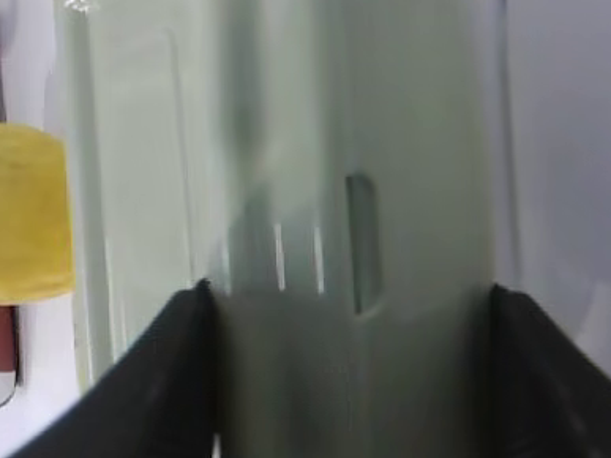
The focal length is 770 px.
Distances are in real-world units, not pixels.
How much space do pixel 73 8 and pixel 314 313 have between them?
0.319 feet

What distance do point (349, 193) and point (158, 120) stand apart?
0.164 ft

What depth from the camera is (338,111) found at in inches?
3.81

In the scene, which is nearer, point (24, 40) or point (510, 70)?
point (510, 70)

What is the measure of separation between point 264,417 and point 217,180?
3.3 centimetres

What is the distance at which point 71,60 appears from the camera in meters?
0.166

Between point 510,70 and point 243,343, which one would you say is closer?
point 243,343

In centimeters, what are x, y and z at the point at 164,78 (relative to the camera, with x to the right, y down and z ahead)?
(-2.3, -2.5, 13.0)

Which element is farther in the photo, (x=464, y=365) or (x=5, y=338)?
(x=5, y=338)

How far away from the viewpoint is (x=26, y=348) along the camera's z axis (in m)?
0.419

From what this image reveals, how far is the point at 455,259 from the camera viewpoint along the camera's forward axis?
0.339 ft

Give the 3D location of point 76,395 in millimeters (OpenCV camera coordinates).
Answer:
(-103, 75, 367)

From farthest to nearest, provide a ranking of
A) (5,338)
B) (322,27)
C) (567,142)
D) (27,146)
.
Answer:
(5,338) → (27,146) → (567,142) → (322,27)

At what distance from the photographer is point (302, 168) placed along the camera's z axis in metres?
0.100

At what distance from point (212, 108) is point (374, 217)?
0.093 feet

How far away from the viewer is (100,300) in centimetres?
17.0

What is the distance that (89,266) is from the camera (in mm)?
171

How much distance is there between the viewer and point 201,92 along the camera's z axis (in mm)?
112

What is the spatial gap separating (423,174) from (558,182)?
0.169ft

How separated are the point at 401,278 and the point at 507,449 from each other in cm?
2.5

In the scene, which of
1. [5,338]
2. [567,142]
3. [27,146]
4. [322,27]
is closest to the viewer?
[322,27]

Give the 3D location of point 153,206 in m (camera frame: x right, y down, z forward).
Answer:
(-0.027, -0.004, 0.140)

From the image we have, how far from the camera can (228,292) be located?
0.358 ft
